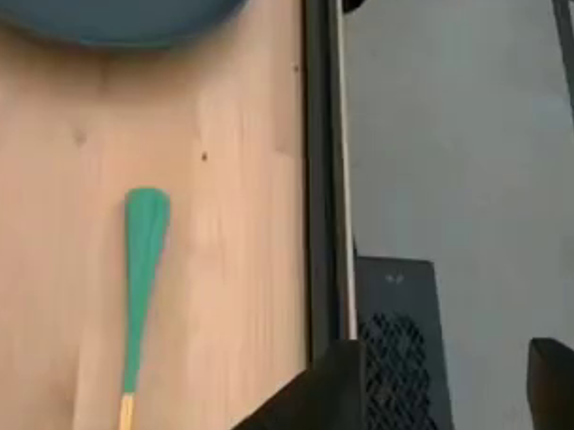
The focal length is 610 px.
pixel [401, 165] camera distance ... 4.9 ft
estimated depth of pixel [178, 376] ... 1.0 ft
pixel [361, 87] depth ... 5.2 ft
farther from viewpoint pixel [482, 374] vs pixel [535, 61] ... pixel [535, 61]
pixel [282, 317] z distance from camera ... 1.1 ft
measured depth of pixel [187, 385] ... 1.0 ft
